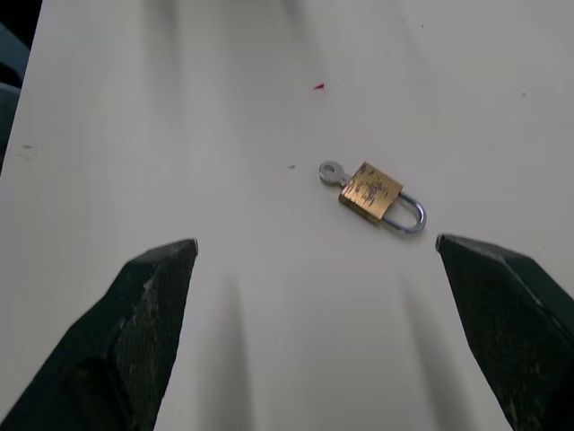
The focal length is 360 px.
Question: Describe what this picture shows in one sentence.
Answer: A small brass-coloured padlock with a key in it lies on a white surface, with the dark fingers of a gripper reaching in from the lower left and right.

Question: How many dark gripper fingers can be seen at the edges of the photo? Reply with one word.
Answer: Two

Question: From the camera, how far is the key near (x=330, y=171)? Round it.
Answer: The depth is 18 cm.

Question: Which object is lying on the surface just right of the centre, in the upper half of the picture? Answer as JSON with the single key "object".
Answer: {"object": "padlock"}

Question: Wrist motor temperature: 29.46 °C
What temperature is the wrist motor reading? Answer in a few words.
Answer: 29.46 °C

